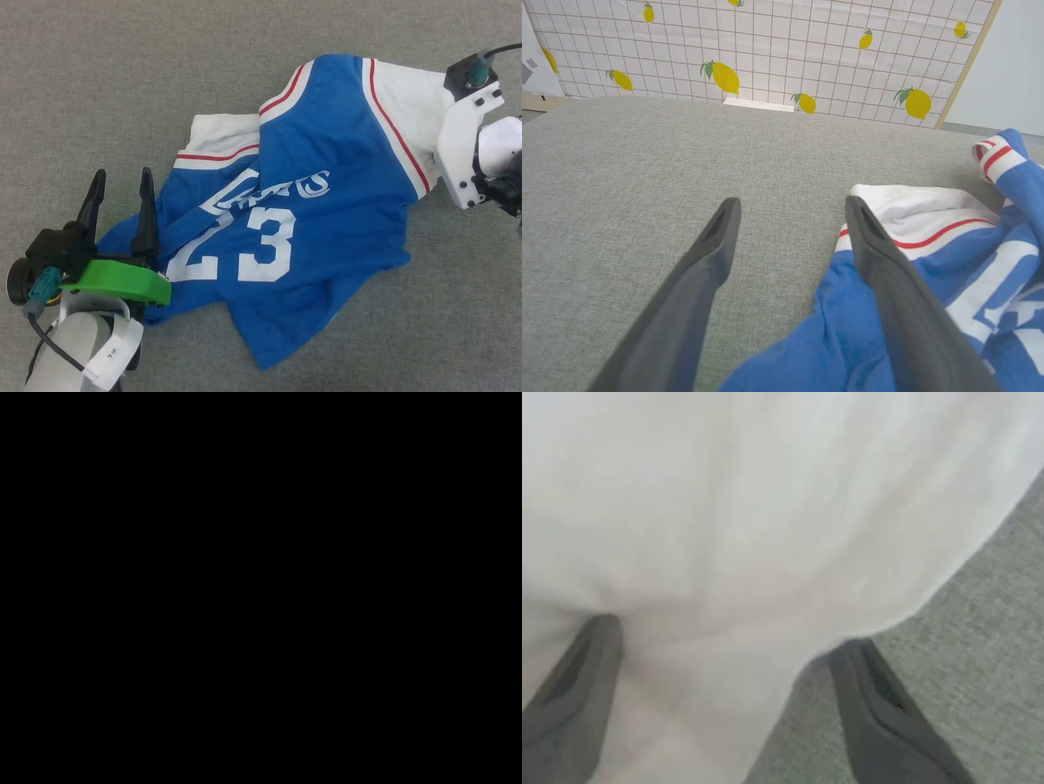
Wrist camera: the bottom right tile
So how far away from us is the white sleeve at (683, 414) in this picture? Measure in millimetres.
90 millimetres or so.
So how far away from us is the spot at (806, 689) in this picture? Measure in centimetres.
10.0 centimetres, roughly.
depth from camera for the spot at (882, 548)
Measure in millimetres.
I'd estimate 100 millimetres.
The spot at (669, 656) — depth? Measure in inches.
Estimated at 3.8 inches.
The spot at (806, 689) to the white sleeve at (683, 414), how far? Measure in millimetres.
Approximately 54 millimetres.
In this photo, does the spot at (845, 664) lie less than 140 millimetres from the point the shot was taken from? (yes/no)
yes
